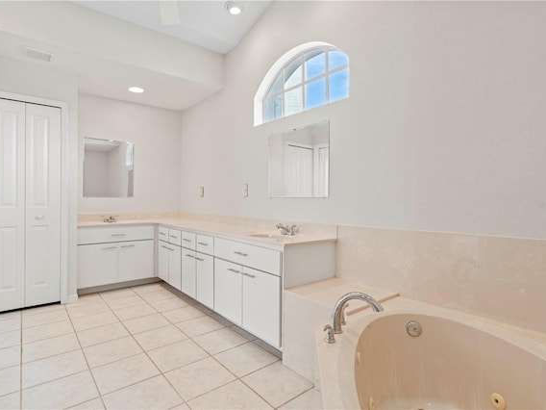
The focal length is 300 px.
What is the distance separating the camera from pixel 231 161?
3.58m

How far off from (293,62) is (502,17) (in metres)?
1.74

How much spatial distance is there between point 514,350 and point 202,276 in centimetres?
237

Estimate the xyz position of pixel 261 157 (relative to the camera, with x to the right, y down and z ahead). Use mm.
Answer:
(-117, -492, 3137)

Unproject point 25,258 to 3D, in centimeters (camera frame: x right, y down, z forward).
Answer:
(-247, 53, 297)

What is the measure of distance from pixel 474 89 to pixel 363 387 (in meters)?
1.62

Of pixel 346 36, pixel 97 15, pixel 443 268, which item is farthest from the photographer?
pixel 97 15

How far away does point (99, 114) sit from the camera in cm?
394

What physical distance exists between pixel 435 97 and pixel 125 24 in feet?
9.54

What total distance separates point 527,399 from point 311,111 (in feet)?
7.22

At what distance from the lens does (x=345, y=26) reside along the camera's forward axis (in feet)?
7.68

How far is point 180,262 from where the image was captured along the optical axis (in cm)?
336

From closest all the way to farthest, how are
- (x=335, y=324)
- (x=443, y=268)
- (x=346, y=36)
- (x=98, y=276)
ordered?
(x=335, y=324)
(x=443, y=268)
(x=346, y=36)
(x=98, y=276)

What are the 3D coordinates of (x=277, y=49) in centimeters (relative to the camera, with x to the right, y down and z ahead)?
(4, -152, 297)

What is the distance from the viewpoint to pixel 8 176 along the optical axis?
285cm

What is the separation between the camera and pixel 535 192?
1.51m

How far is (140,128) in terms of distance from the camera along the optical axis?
14.1ft

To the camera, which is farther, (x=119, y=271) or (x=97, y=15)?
(x=119, y=271)

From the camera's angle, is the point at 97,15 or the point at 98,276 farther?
the point at 98,276

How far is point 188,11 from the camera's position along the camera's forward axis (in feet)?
9.72

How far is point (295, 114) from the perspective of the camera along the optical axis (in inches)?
109

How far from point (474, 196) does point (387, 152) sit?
59cm

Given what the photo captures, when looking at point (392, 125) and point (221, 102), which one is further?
point (221, 102)
